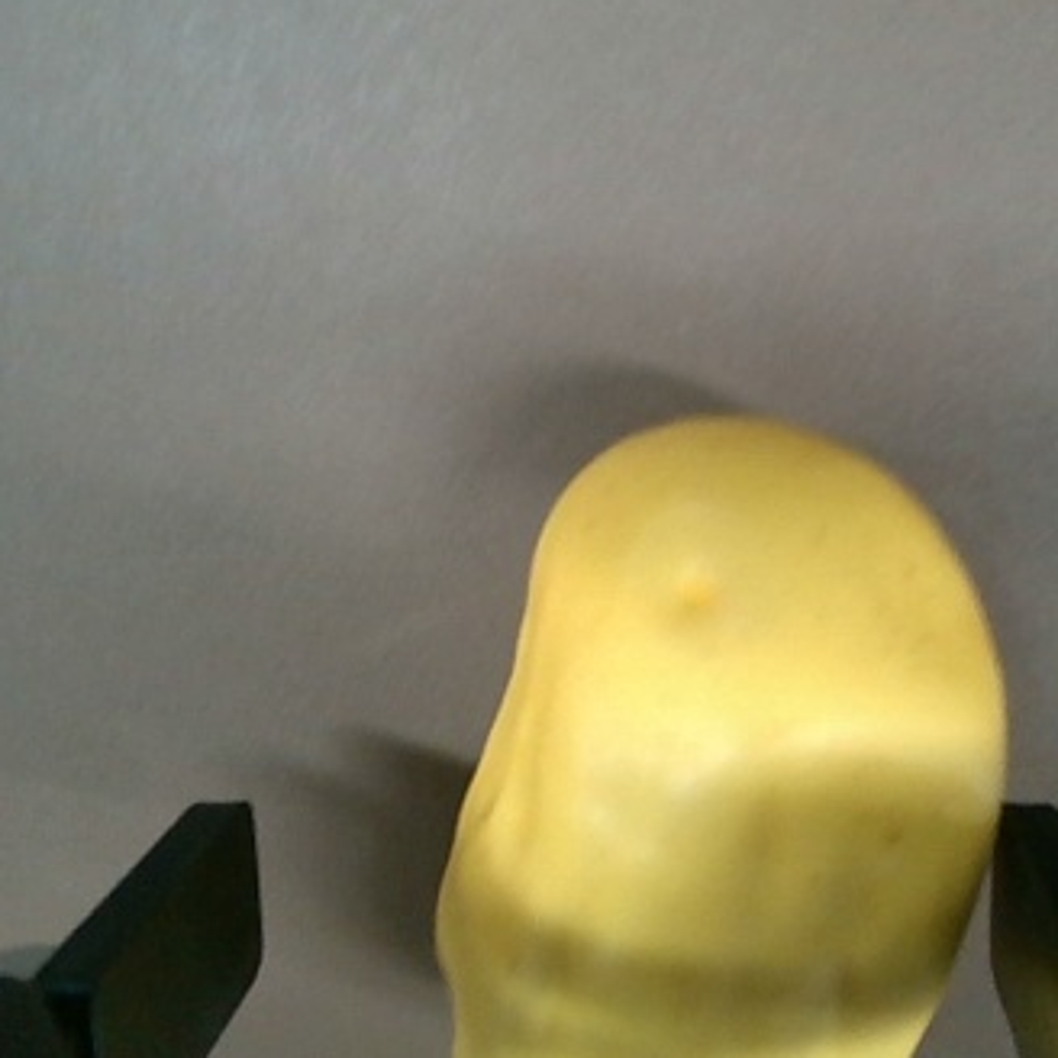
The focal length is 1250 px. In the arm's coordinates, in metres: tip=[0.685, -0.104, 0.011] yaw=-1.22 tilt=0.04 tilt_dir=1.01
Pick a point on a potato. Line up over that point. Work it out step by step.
Potato: at (730, 756)
Going straight down, the gripper lands at: (628, 886)
Gap right in the picture ≈ 0.015 m
Gap up in the picture ≈ 0.031 m
Picture right, in the arm's axes = (cos(yaw), sin(yaw)) = (cos(-1.22), sin(-1.22)) = (0.344, -0.939)
Picture up, in the arm's axes = (-sin(yaw), cos(yaw)) = (0.939, 0.344)
Move = gap right · picture right + gap up · picture up = 0.015 · (0.344, -0.939) + 0.031 · (0.939, 0.344) = (0.034, -0.003) m
Goal = tip + move = (0.685, -0.104) + (0.034, -0.003) = (0.719, -0.107) m
Distance to move = √(0.034² + (-0.003)²) = 0.034 m
Lined up already (within 0.02 m)? 0.034 ≥ 0.02, so no
